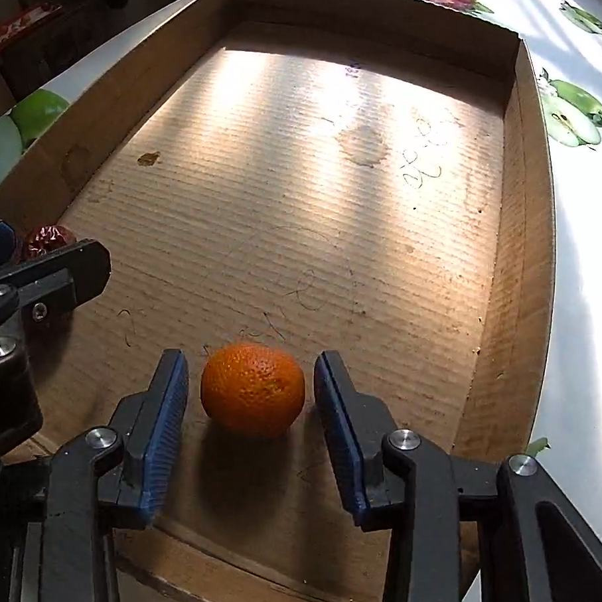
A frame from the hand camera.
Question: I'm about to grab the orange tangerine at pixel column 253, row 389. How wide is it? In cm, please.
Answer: 2.9

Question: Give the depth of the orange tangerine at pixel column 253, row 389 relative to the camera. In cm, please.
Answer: 10.4

